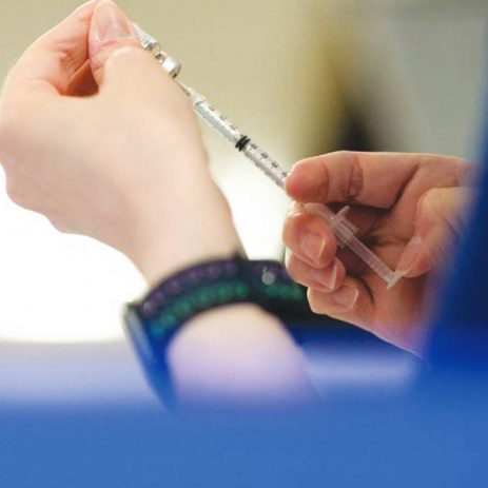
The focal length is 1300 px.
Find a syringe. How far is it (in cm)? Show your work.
Pixel: (270, 164)
Opposite edges: (135, 27), (396, 282)
Apparent span = √((396 − 135)² + (282 − 27)²) = 365 px
True span ≈ 14.2 cm
Depth = focal length × true span / apparent span = 1300 × 14.2 / 365 = 50.6 cm
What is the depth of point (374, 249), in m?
0.52
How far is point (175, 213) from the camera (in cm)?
38.3
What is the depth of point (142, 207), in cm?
39.0
